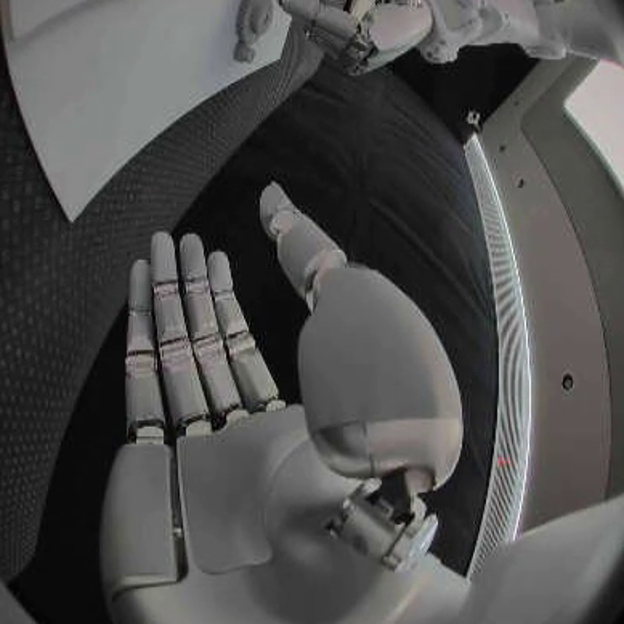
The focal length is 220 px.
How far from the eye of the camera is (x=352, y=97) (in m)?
1.31

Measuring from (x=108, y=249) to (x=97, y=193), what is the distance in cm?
5.5

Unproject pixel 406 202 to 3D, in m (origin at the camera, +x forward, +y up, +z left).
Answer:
(1.157, 0.499, -0.571)

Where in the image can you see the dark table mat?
[4, 268]

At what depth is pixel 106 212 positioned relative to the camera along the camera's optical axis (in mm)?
120

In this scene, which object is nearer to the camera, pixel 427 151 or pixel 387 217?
pixel 387 217

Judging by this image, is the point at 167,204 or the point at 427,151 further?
the point at 427,151

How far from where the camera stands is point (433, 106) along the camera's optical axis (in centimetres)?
223.9

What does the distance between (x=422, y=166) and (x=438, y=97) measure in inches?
73.78

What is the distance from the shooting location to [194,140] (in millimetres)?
200

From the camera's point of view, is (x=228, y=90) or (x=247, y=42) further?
(x=228, y=90)

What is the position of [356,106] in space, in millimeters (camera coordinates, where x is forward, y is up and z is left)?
(1288, 1184, -366)

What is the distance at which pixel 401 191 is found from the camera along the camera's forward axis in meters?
1.17

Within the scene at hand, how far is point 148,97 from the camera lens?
10.0cm

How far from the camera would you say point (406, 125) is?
5.106 ft

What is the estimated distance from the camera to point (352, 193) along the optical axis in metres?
0.98

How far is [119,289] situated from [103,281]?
3.6cm

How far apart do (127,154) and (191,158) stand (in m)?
0.11
